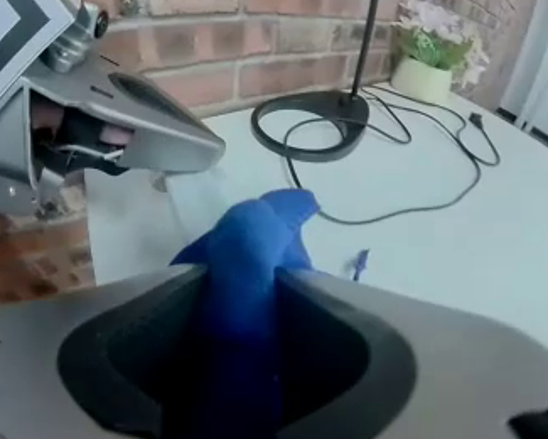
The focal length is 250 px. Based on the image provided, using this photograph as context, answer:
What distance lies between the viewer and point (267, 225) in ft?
0.367

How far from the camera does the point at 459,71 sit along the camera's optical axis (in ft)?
1.348

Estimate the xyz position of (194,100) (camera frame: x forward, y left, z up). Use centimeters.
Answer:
(29.1, 10.3, 15.0)

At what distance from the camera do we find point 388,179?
0.284 m

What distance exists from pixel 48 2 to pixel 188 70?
237mm

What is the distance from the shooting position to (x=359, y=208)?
250 mm

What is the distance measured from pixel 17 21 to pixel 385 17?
563mm

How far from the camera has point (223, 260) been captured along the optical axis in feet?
0.355

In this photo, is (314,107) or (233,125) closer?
(233,125)

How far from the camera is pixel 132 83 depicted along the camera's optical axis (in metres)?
0.136

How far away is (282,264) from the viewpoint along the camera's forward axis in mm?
113

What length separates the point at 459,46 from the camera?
0.369 meters

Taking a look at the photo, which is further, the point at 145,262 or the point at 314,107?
the point at 314,107

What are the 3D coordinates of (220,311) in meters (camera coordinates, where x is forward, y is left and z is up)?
(0.107, 0.021, -0.039)

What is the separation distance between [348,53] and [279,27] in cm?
17.8

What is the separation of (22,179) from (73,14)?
0.082 metres

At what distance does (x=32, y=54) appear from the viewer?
53mm

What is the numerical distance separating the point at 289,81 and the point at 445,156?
0.873 feet

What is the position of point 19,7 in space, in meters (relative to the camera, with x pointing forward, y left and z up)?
(0.039, 0.086, 0.063)

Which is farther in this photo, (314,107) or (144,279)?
(314,107)

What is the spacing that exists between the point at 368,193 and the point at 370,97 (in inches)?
10.81

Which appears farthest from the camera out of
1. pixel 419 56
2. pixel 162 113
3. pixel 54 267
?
pixel 419 56

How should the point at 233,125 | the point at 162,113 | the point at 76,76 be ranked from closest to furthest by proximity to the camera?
the point at 76,76
the point at 162,113
the point at 233,125
